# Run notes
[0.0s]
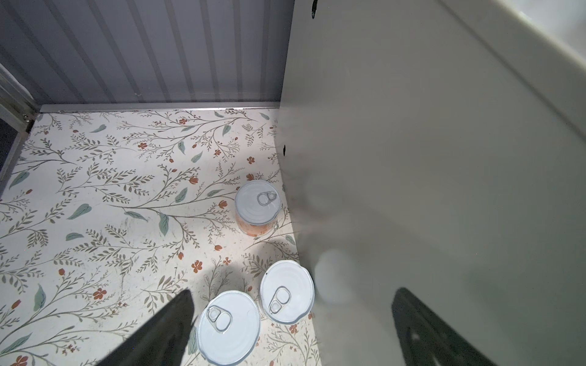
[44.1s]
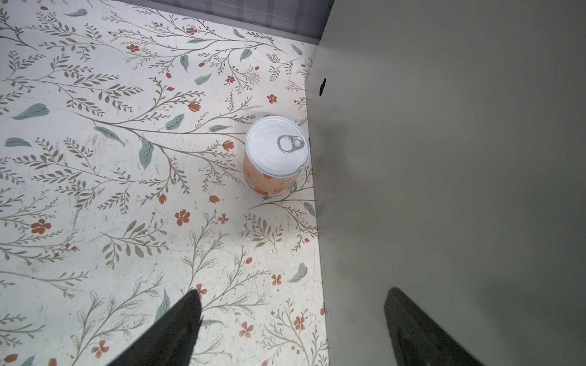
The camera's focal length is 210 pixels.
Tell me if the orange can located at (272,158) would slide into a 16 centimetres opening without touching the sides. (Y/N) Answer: Y
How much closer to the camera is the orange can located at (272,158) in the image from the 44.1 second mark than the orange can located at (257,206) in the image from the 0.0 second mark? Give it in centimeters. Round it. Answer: 10 centimetres
